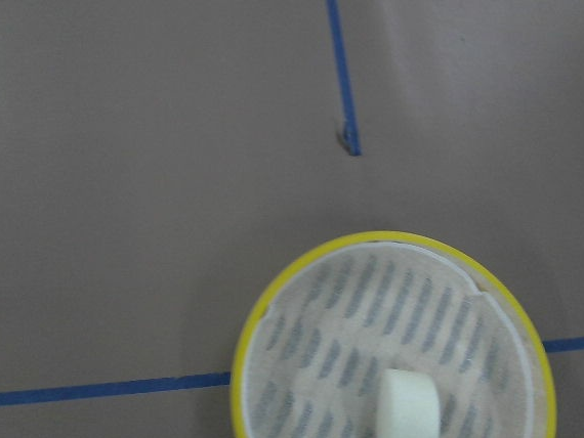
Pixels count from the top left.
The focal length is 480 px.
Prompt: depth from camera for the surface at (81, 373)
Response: 37.6 cm

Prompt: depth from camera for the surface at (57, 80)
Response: 43.0 cm

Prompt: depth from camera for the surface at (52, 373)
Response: 37.5 cm

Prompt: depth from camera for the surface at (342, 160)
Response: 42.2 cm

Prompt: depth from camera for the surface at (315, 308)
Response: 36.6 cm

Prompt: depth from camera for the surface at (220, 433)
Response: 36.9 cm

